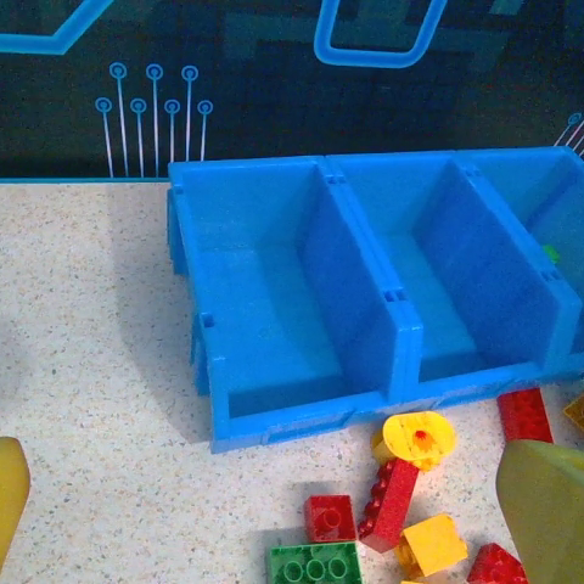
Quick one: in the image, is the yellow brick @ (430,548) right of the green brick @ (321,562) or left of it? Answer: right
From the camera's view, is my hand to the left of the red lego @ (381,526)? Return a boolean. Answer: true
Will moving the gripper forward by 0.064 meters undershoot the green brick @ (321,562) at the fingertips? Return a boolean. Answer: true
